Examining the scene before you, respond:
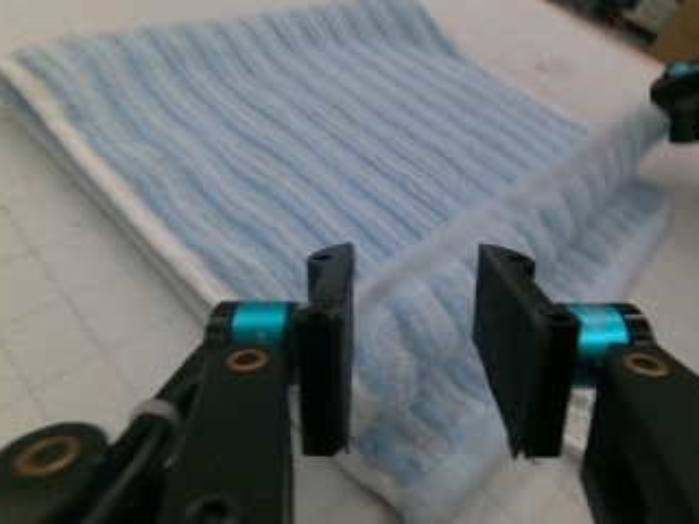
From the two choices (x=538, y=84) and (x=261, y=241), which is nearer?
(x=261, y=241)

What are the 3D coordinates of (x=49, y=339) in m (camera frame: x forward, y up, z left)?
(0.140, -0.022, 0.087)

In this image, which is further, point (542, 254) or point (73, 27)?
point (73, 27)

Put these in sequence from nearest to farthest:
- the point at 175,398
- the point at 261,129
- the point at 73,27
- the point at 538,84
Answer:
the point at 175,398 < the point at 261,129 < the point at 73,27 < the point at 538,84

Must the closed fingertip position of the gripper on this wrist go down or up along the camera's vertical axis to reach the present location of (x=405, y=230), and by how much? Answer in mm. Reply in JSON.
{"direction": "up", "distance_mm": 21}

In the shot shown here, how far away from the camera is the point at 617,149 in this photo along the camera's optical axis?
25.2 cm

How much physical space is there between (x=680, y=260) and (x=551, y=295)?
9.9 centimetres

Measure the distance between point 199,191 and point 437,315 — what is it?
108 millimetres

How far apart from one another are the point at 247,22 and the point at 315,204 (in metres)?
0.13

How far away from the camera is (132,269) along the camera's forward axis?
162mm

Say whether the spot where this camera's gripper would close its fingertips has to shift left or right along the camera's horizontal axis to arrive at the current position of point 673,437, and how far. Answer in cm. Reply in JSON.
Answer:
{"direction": "right", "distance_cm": 2.4}

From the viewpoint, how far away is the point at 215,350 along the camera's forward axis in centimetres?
7.9

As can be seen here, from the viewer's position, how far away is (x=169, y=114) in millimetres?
224

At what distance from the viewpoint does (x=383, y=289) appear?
156mm

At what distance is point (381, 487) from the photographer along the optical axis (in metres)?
0.13

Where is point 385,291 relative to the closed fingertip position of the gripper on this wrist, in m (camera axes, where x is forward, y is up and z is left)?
(0.043, -0.002, 0.002)

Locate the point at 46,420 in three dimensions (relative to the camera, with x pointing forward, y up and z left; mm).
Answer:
(126, -41, 79)

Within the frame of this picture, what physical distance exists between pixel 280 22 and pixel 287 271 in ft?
0.59

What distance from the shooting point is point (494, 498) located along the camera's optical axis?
13.7 cm

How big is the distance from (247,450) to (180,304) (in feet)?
0.37

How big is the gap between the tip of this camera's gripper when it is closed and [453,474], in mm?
61

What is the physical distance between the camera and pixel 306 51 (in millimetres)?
297

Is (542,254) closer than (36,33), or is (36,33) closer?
(542,254)

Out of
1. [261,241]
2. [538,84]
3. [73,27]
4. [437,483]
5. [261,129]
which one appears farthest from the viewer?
[538,84]

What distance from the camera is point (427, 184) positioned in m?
0.23

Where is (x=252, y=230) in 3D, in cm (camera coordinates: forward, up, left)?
(18.6, 1.2, 3.8)

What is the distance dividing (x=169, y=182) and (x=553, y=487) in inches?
6.97
